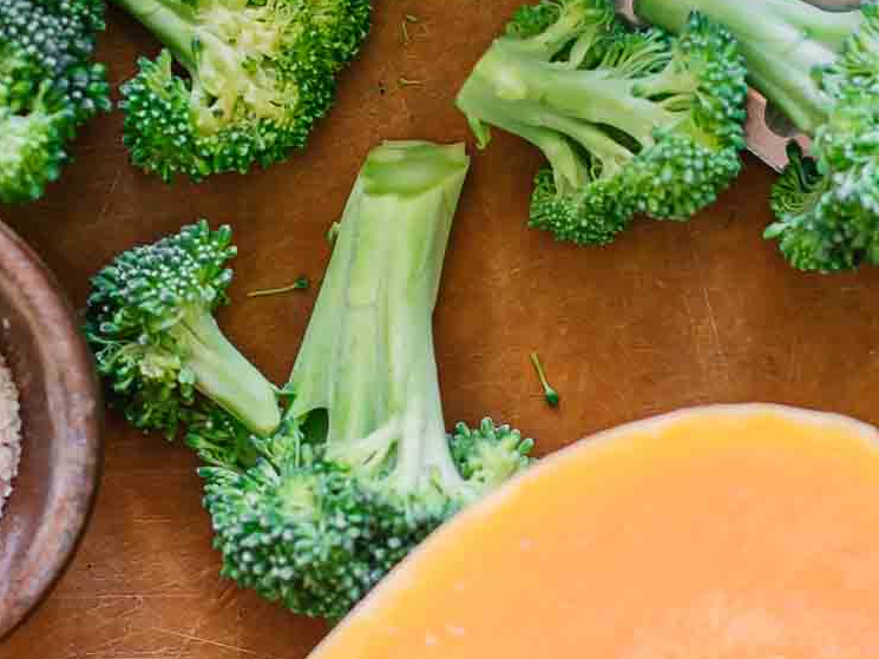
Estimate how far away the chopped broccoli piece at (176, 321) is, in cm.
55.0
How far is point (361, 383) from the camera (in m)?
0.551
